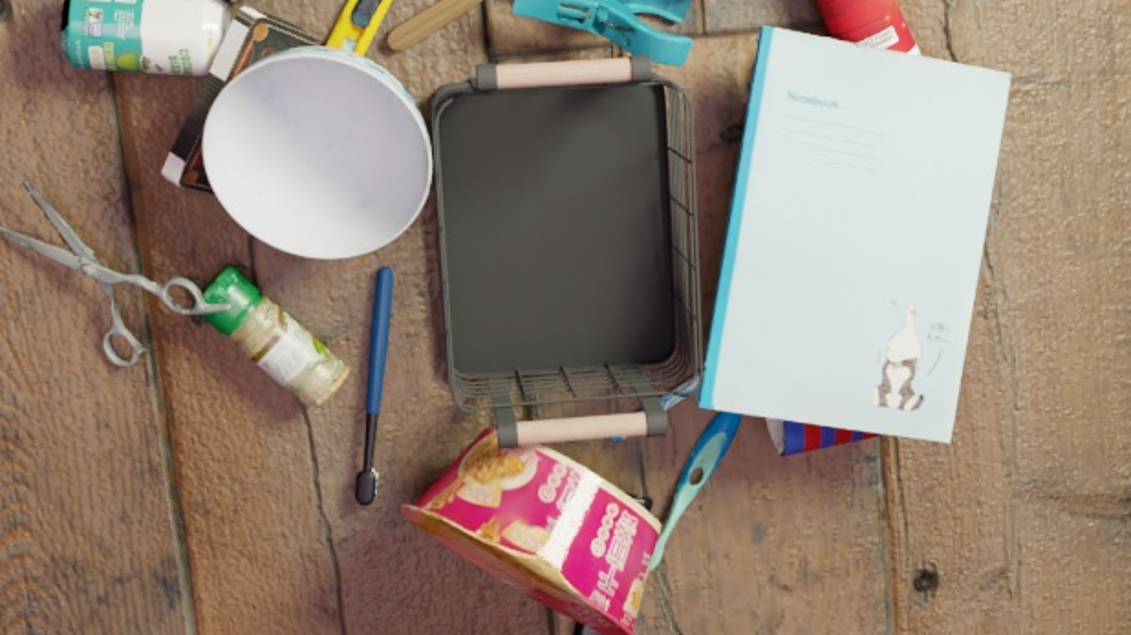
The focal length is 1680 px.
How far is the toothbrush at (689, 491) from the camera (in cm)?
119.2
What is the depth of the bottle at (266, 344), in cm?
113.2
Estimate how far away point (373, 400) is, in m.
1.151
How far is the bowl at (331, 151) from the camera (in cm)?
107.8
